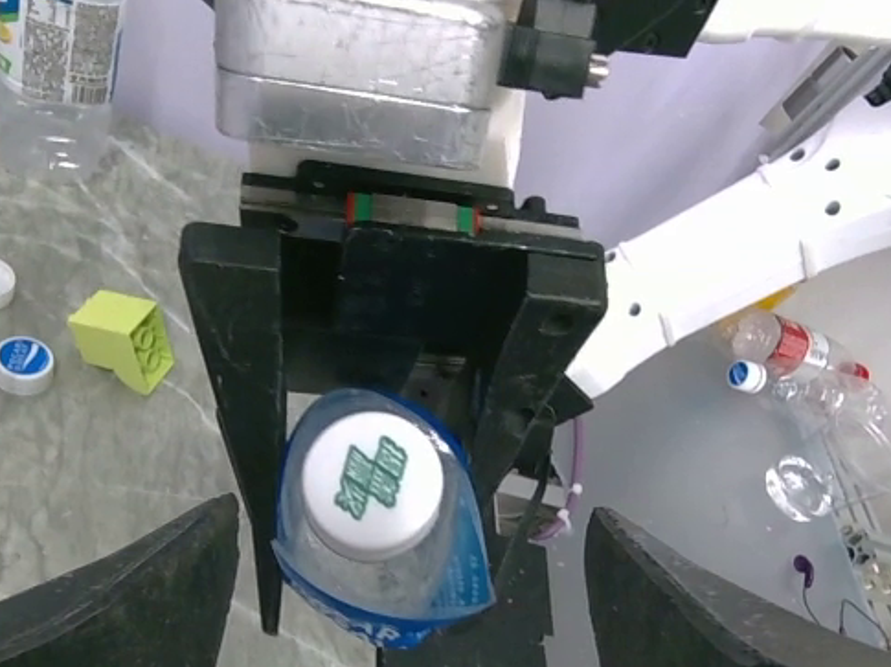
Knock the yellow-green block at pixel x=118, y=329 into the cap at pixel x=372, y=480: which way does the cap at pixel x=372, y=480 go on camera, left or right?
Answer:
right
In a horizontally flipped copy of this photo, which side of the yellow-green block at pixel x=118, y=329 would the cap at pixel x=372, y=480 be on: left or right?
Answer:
left
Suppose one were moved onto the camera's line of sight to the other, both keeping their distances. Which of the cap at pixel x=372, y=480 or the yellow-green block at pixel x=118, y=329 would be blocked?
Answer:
the yellow-green block
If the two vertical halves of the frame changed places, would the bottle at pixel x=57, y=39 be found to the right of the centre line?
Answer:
yes
